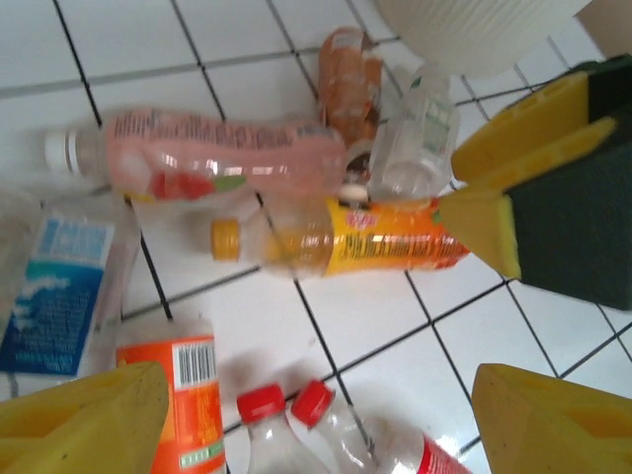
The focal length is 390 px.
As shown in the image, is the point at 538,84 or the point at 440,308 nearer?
the point at 440,308

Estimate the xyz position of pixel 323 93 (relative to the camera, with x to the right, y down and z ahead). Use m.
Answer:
(0.008, -0.130, 0.346)

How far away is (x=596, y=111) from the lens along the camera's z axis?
0.510ft

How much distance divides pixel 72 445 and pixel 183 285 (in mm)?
242

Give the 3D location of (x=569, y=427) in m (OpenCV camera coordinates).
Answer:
(0.041, 0.031, 0.063)

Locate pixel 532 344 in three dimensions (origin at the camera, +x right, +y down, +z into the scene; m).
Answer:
(0.209, 0.100, 0.371)

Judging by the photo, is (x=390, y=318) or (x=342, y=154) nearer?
(x=342, y=154)

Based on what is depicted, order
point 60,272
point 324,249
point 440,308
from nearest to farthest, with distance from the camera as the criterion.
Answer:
point 60,272, point 324,249, point 440,308

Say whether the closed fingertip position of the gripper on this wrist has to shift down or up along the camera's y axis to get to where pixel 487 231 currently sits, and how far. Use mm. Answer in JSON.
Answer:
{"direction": "up", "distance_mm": 37}

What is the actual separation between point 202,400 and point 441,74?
374 mm

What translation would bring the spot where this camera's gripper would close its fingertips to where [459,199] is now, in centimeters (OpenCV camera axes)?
(5.3, -4.9, 5.1)

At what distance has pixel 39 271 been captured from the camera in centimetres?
21.9

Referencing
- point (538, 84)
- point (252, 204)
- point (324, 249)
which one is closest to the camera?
point (324, 249)

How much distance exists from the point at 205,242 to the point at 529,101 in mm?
237

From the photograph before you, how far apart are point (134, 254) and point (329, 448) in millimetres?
199

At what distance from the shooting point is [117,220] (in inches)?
9.64

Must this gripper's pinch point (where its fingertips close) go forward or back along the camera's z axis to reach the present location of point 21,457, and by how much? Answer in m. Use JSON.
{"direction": "back", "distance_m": 0.038}

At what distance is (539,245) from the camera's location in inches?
4.93

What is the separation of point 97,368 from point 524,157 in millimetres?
242

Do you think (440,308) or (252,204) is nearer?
(252,204)

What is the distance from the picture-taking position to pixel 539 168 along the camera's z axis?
4.82 inches

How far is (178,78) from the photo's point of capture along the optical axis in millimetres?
352

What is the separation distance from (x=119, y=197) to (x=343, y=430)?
0.805ft

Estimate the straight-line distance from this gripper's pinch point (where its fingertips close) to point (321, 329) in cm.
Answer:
22.4

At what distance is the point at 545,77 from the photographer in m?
0.524

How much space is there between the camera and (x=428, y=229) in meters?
0.305

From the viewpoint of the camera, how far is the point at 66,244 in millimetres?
227
